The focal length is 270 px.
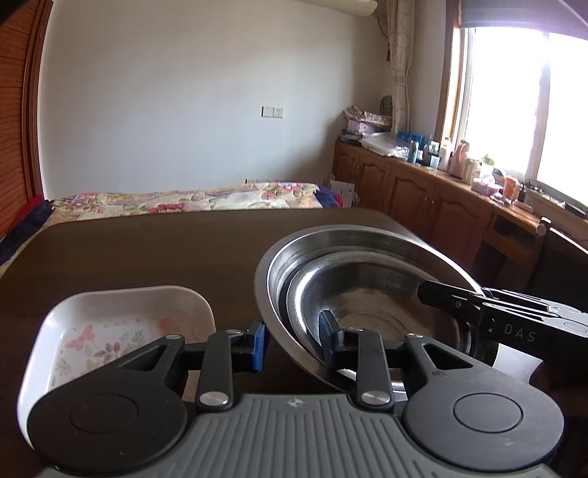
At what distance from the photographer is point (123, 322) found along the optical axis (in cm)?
18.6

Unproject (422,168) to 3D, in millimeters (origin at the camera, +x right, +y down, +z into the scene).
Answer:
(724, -520, 1435)

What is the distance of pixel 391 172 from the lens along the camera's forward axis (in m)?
1.579

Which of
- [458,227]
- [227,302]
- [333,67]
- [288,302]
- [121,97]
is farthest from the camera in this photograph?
[333,67]

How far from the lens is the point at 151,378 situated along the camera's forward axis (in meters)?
0.064

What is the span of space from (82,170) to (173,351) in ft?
7.305

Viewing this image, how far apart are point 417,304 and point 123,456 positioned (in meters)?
0.212

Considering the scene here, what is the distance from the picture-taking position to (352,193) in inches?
77.91

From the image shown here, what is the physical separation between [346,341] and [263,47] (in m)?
2.147

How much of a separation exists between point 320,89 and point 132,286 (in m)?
2.124

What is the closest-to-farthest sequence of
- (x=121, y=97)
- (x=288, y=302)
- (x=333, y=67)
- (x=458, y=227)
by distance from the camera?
(x=288, y=302) → (x=458, y=227) → (x=121, y=97) → (x=333, y=67)

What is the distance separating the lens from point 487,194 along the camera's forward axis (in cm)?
107.5

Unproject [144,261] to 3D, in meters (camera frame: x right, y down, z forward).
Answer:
(-0.181, 0.005, 0.289)

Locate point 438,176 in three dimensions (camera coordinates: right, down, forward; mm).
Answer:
(754, -436, 1296)

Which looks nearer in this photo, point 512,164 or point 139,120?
point 512,164

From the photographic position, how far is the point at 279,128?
6.346ft

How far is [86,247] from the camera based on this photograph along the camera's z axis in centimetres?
29.7

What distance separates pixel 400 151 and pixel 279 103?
953mm

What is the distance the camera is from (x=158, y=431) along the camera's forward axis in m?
0.045

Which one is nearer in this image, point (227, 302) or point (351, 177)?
point (227, 302)

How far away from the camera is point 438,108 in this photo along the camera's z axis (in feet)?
4.935

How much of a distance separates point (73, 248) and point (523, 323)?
48.2 cm

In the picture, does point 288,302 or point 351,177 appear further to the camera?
point 351,177
